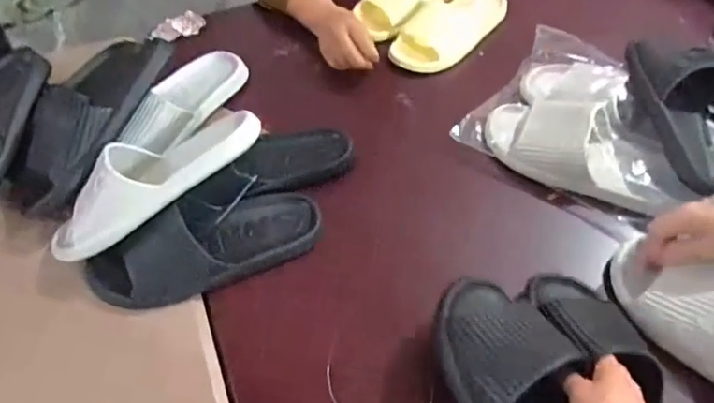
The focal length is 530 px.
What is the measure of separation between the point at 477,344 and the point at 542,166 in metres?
0.301

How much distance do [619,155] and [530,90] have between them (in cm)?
17.2

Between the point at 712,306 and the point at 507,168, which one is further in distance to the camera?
the point at 507,168

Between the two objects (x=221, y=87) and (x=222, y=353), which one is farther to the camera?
(x=221, y=87)

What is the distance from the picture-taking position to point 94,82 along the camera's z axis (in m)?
0.774

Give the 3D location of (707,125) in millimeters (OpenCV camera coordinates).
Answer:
(468, -102, 699)

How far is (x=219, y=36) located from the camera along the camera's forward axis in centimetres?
90.3

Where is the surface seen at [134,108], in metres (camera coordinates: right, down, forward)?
(-0.281, -0.118, 0.675)

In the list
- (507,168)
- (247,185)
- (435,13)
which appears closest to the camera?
(247,185)

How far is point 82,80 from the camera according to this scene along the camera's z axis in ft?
2.539

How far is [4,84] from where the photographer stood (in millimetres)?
722

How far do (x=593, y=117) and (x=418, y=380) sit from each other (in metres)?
0.393

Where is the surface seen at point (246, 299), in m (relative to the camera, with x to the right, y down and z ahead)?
(-0.128, 0.114, 0.620)

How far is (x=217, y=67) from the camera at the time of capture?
78.1 cm

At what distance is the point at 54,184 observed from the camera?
61.8cm

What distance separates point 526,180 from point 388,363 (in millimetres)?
316

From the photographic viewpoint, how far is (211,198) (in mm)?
637

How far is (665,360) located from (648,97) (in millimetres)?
330

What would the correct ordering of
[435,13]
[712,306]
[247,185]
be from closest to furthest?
[712,306]
[247,185]
[435,13]

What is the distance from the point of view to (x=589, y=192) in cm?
67.5

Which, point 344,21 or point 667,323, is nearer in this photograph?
point 667,323

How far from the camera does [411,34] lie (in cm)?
84.5

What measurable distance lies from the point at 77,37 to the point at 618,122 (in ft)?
6.071
